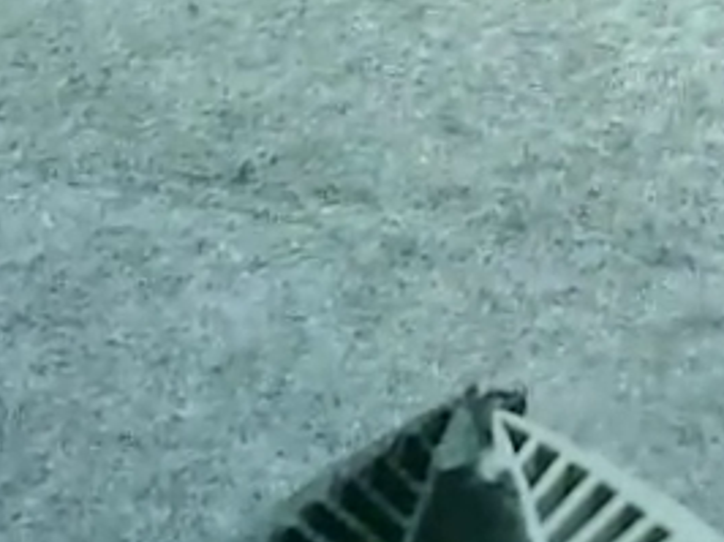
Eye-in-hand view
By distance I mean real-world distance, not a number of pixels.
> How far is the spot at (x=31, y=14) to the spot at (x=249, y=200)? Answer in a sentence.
The actual distance between the spot at (x=31, y=14) and the spot at (x=249, y=200) is close to 8.7 cm.
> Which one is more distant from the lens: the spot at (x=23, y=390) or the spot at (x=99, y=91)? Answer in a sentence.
Looking at the spot at (x=23, y=390) and the spot at (x=99, y=91), the one further back is the spot at (x=99, y=91).
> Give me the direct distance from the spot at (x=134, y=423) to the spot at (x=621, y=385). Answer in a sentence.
The straight-line distance between the spot at (x=134, y=423) and the spot at (x=621, y=385) is 9.5 cm.
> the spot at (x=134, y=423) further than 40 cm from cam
Nope
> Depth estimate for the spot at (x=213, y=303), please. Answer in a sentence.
The z-distance from the camera to the spot at (x=213, y=303) is 25.8 cm.
